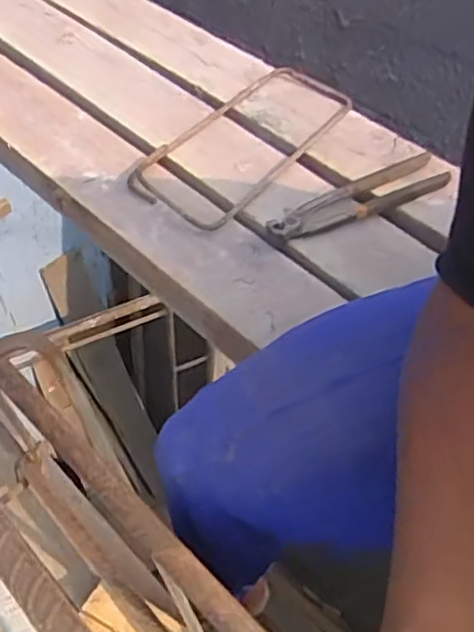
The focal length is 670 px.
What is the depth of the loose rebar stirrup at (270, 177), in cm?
80.8
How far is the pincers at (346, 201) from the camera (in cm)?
73.5
